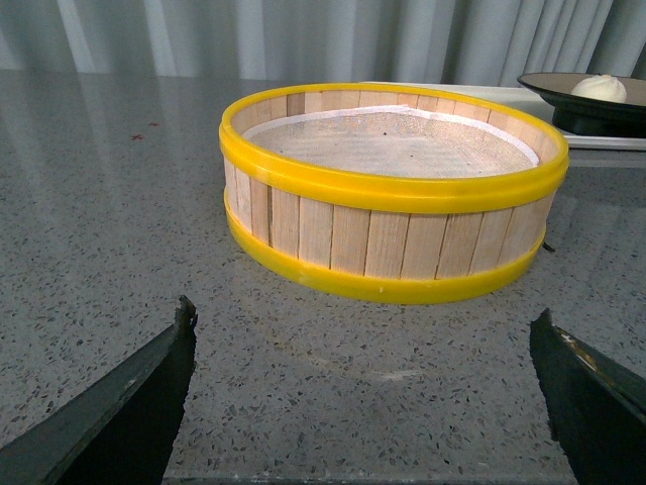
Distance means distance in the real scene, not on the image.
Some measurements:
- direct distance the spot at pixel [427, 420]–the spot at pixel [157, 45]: 73.2 centimetres
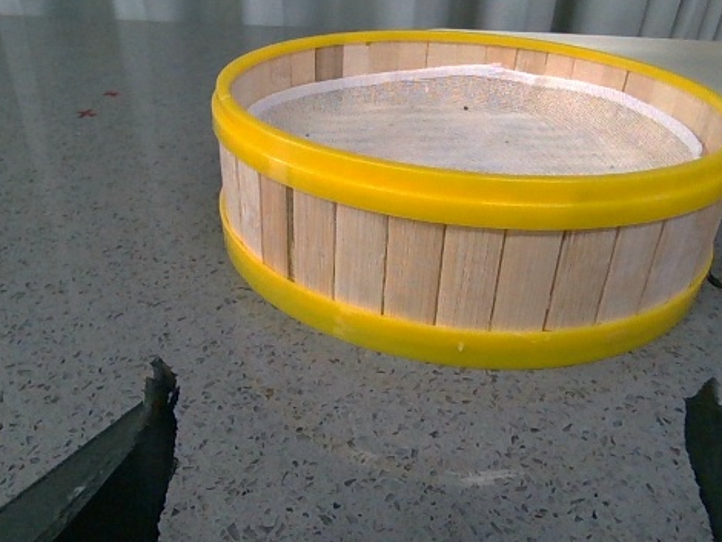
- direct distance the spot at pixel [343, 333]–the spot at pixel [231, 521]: 7.7 centimetres
